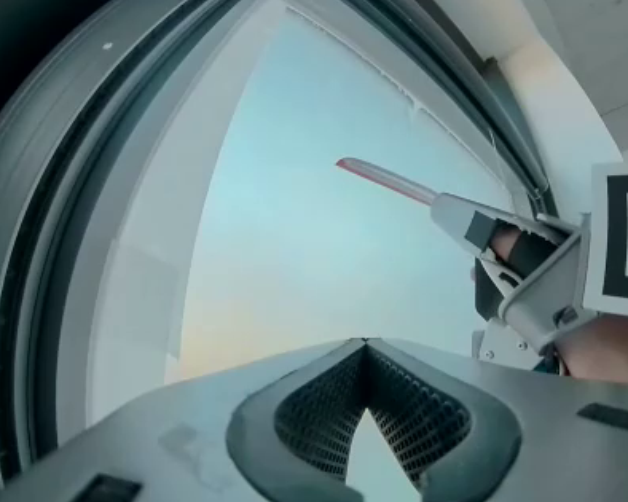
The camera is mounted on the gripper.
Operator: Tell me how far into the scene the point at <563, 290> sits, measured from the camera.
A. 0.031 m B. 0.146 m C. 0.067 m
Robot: C
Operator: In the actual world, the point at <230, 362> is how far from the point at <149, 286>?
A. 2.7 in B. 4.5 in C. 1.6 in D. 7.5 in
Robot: A
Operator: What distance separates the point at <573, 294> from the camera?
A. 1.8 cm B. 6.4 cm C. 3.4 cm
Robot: B
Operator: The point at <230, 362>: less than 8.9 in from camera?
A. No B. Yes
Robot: B
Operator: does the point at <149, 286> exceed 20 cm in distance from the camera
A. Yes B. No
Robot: B
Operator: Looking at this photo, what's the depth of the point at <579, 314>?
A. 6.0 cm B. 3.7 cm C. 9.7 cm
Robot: A
